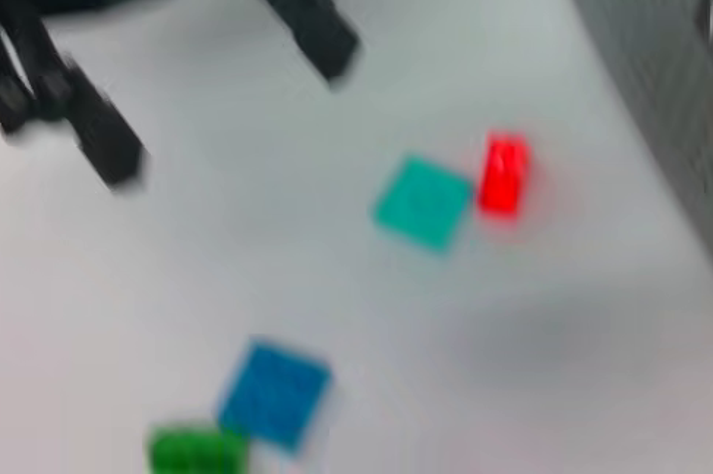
If a person looks straight into the lens, is the red block seen at (508, 151) on their left side relative to the blue block seen at (280, 386)?
1. no
2. yes
2

When the green block seen at (186, 451) is spotted before the red block seen at (508, 151) during a straight side-to-side glance across the photo, toward which side, left or right, is the glance moving?
1. left
2. right
2

Suppose the photo is turned upside down. Does the blue block seen at (280, 386) end up nearer the bottom than the red block seen at (508, 151)?
1. no
2. yes
1

